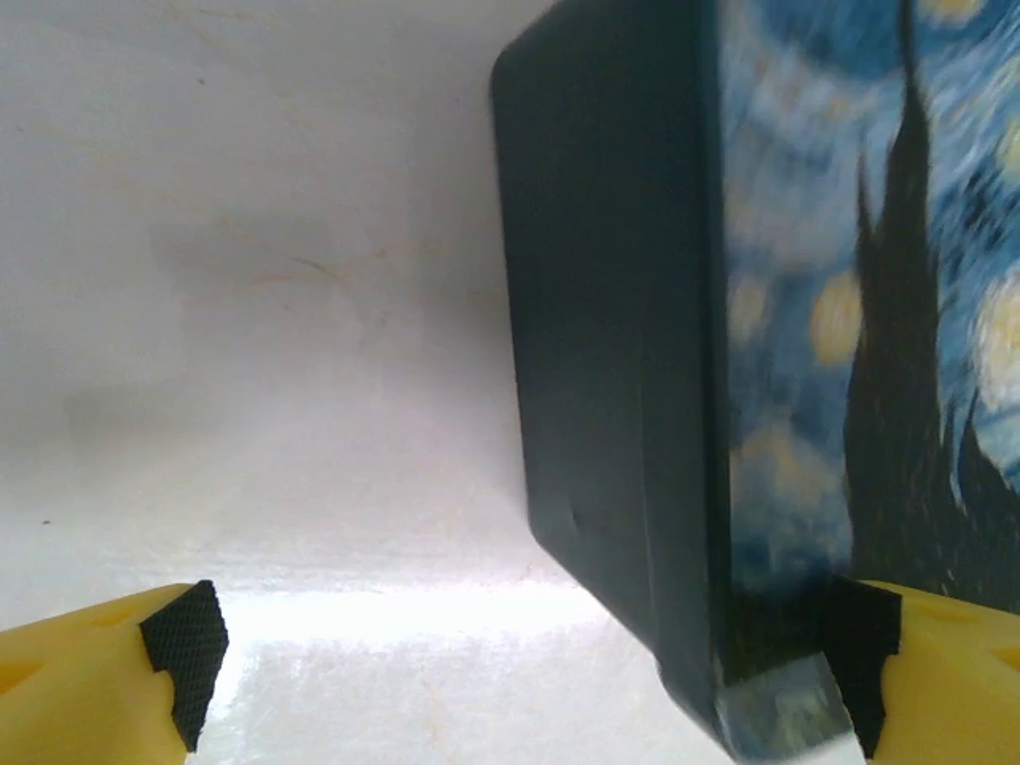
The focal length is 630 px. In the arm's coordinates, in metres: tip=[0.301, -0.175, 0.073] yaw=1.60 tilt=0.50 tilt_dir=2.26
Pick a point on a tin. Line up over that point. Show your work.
Tin: pixel (614, 319)
Going straight down, the gripper lands at: (424, 500)
Offset right in the image ≈ 0.018 m
Offset up in the image ≈ 0.043 m
Image right, in the arm's axes = (cos(yaw), sin(yaw)) = (cos(1.60), sin(1.60)) = (-0.029, 1.000)
Image up, in the arm's axes = (-sin(yaw), cos(yaw)) = (-1.000, -0.029)
Move = offset right × image right + offset up × image up = 0.018 × (-0.029, 1.000) + 0.043 × (-1.000, -0.029) = (-0.044, 0.017) m
Target = tip + move = (0.301, -0.175) + (-0.044, 0.017) = (0.257, -0.158) m
Distance to move = √((-0.044)² + 0.017²) = 0.047 m
Lined up before the move (within 0.02 m)? 0.047 ≥ 0.02, so no
